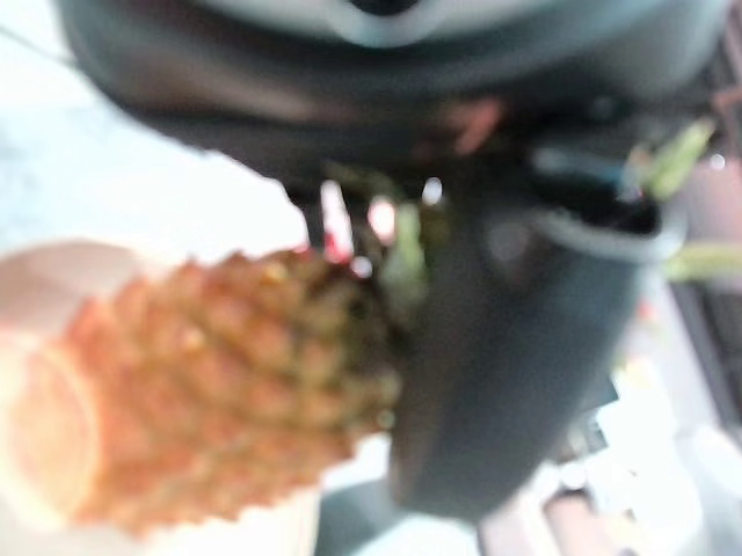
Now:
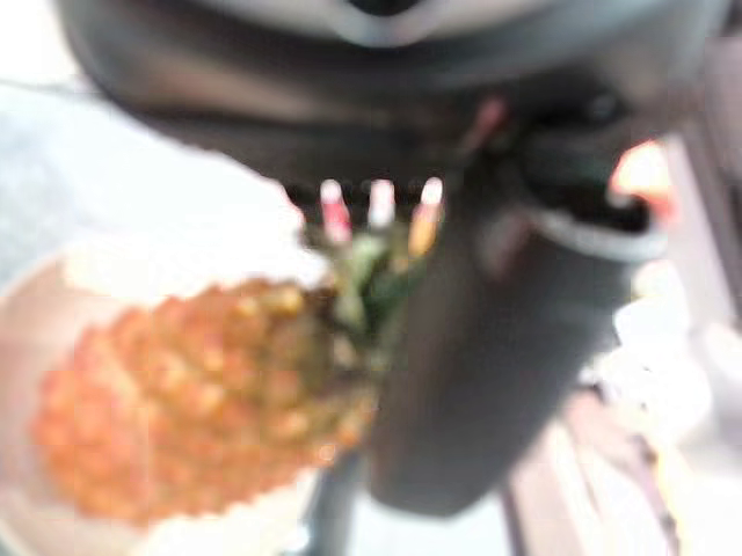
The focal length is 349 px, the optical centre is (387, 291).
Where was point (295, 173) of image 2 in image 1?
on the gripper
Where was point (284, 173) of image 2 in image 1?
on the gripper
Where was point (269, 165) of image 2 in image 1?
on the gripper
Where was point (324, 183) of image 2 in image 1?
on the gripper
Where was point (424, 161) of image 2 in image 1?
on the gripper
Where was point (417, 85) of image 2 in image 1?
on the gripper
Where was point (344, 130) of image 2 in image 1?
on the gripper
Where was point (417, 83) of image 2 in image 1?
on the gripper
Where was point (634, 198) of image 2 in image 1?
on the gripper
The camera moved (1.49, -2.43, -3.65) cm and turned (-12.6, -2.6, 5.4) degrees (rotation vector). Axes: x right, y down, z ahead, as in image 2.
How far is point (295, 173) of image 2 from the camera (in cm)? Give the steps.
In image 1: it moves with the camera, so can't triangulate
Depth by eye ≈ 6.6 cm
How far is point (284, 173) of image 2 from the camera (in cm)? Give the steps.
In image 1: it moves with the camera, so can't triangulate
Depth by eye ≈ 6.6 cm
